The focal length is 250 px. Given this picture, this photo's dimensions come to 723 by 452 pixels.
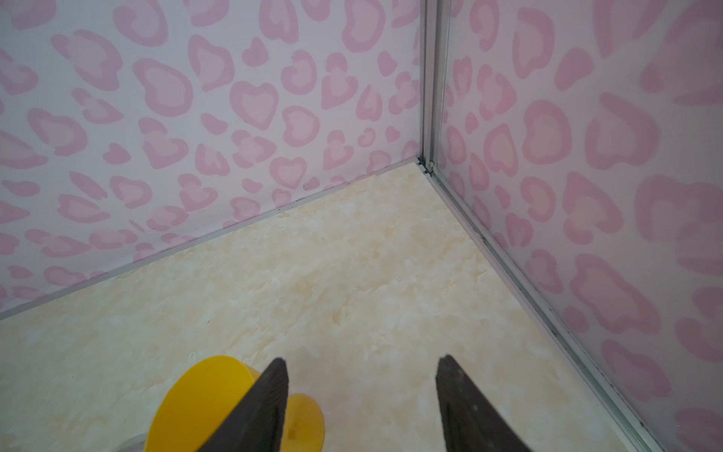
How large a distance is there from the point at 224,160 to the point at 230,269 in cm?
18.5

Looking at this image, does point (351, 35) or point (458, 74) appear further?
point (458, 74)

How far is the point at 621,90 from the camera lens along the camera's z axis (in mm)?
218

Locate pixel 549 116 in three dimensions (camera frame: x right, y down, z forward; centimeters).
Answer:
(21.6, -11.8, 28.7)

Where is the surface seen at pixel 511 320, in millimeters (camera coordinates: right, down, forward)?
(197, 113, 327)

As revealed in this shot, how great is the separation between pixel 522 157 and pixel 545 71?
0.325 feet

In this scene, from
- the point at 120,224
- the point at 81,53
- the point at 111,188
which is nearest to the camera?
the point at 81,53

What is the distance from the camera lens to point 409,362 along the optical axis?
0.32 metres

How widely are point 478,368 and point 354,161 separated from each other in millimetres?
403

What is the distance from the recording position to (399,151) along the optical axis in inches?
21.90

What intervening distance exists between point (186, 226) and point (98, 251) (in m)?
0.17

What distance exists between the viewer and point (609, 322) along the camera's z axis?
0.29 m

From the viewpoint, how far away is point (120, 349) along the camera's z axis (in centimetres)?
40.3

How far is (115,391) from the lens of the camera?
364mm

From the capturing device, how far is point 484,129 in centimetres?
39.4

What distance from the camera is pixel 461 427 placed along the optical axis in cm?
7.2

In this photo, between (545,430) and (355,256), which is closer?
(545,430)
